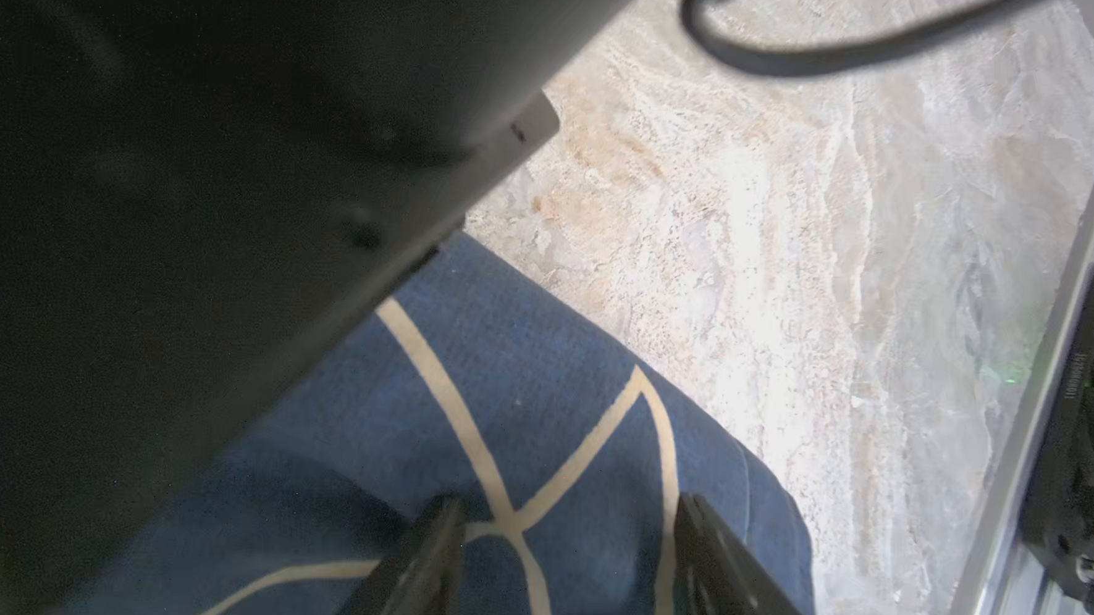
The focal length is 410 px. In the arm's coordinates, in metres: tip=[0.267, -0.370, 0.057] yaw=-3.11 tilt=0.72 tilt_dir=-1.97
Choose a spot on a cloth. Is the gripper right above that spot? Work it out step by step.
Cloth: at (479, 399)
Where the gripper would land: (577, 500)
Error right in the picture ~ -0.022 m
Error up in the picture ~ 0.022 m
Picture right, in the arm's axes = (cos(yaw), sin(yaw)) = (cos(-3.11), sin(-3.11)) = (-1.000, -0.032)
Picture up, in the arm's axes = (-sin(yaw), cos(yaw)) = (0.032, -1.000)
Move = error right * picture right + error up * picture up = -0.022 * (-1.000, -0.032) + 0.022 * (0.032, -1.000) = (0.023, -0.021) m
Target = tip + move = (0.267, -0.370) + (0.023, -0.021) = (0.290, -0.391) m
Length of the move = sqrt(0.023**2 + (-0.021)**2) = 0.031 m
Lined up (within 0.02 m)? 0.031 >= 0.02, so no
